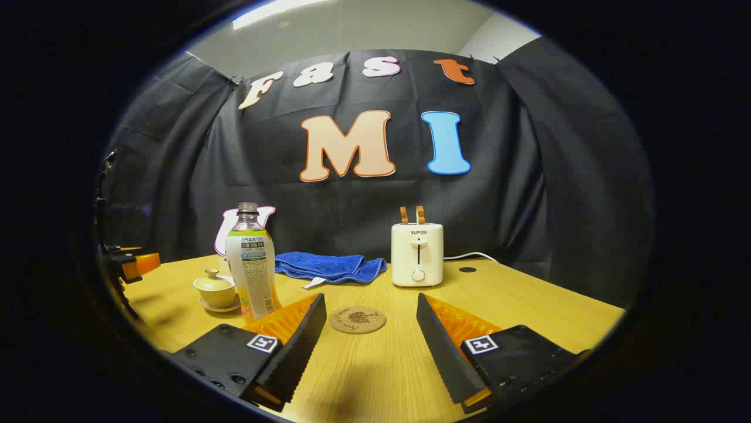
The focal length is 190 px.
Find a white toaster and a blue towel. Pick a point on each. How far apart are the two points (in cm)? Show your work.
White toaster: at (415, 238), depth ≈ 45.5 cm
Blue towel: at (303, 265), depth ≈ 56.8 cm
Offset in the image plane ≈ 35.4 cm
Depth offset = 56.8 - 45.5 = 11.3 cm
Distance = √(offset in the image plane² + depth offset²) = √(35.4² + 11.3²) = 37.2 cm
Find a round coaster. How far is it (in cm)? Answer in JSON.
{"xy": [358, 319], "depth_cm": 29.0}
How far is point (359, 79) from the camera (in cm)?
70.3
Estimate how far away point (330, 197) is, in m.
0.768
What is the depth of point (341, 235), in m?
0.798
